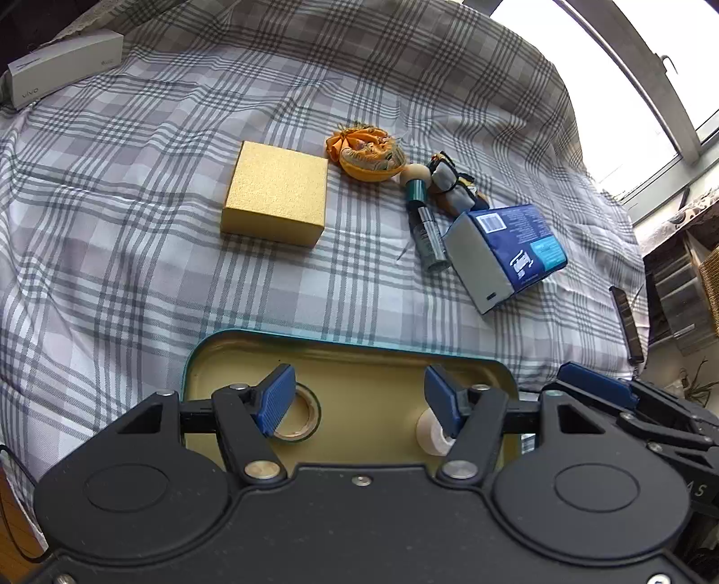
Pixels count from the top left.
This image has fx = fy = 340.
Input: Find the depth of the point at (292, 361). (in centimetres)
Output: 26.3 cm
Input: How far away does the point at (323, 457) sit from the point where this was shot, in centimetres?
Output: 24.2 cm
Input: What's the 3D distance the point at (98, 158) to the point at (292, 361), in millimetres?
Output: 288 mm
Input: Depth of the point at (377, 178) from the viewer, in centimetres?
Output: 35.3 cm
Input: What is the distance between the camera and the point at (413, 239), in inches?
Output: 14.2 in
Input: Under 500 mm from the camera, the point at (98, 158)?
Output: yes
